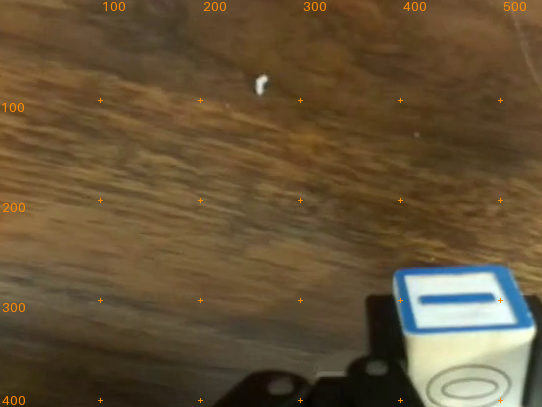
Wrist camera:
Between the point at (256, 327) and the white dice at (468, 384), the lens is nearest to the white dice at (468, 384).
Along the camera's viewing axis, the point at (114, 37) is 16.1 cm out.
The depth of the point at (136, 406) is 21.4 cm.
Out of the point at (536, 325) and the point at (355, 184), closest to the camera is the point at (536, 325).
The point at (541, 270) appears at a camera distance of 18.7 cm.
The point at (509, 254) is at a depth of 18.4 cm.
